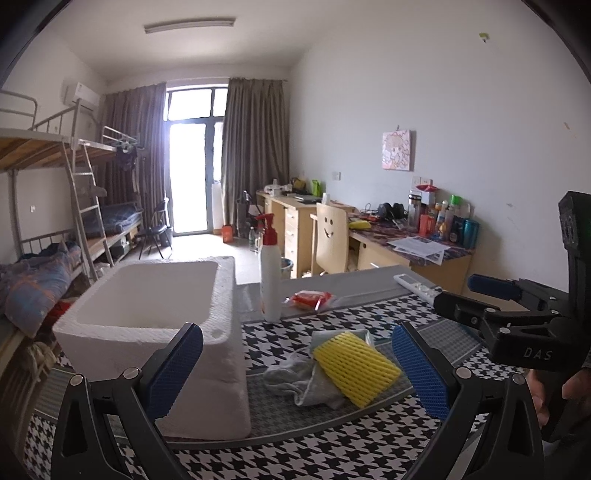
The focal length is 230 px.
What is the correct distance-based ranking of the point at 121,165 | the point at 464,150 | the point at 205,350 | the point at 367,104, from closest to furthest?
the point at 205,350
the point at 464,150
the point at 367,104
the point at 121,165

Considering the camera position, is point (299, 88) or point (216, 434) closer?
point (216, 434)

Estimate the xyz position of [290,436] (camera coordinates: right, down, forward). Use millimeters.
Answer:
(-6, 223, 190)

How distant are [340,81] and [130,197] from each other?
3.467 metres

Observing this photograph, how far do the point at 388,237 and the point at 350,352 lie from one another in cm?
89.3

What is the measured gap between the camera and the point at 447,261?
0.814 metres

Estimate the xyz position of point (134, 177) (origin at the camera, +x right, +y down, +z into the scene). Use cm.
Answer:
(-235.5, -96.8, 267.8)

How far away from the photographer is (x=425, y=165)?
1.261 meters

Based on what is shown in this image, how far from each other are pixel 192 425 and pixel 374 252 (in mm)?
971

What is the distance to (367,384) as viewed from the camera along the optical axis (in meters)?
0.226

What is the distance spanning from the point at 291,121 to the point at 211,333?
396.3 cm

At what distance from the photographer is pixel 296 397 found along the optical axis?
0.763 feet

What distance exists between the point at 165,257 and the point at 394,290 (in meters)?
2.953

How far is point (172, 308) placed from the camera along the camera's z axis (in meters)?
0.273

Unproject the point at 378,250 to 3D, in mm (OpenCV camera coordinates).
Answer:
(363, 44, 961)

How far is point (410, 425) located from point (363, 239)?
90.4 centimetres

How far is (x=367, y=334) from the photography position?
12.32 inches

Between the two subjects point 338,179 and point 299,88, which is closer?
point 338,179

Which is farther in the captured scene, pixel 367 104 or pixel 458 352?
pixel 367 104

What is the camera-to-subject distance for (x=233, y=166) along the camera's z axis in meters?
3.531

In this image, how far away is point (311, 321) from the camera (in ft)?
1.388

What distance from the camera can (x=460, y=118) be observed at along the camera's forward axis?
92.7 cm

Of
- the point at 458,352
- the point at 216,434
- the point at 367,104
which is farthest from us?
the point at 367,104
